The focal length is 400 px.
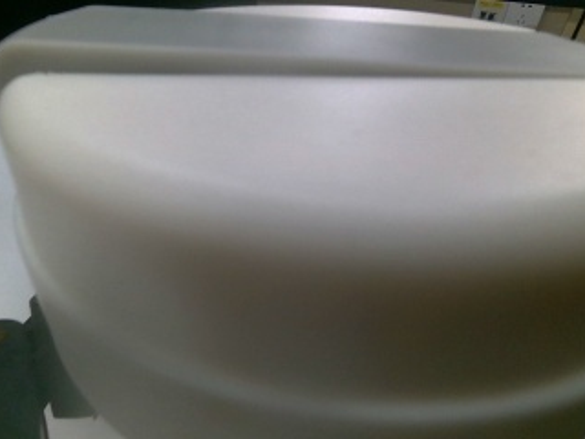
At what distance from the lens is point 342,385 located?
0.057 metres

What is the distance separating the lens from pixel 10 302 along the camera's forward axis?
0.183 meters

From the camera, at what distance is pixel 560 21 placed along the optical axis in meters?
1.113

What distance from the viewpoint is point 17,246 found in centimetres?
21.6

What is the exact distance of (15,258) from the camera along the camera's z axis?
208 mm

